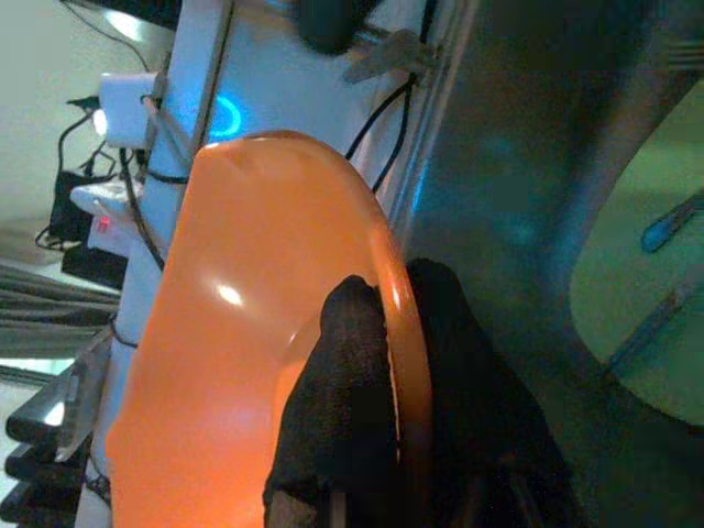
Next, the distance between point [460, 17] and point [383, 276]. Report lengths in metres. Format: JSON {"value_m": 0.377}
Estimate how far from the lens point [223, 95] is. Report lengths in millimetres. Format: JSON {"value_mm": 429}
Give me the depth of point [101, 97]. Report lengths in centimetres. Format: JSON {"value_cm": 39.2}
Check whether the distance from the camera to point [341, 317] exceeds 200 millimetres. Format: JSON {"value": false}
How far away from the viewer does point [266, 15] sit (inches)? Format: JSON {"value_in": 15.9}
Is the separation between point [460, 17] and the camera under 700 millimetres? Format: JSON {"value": true}
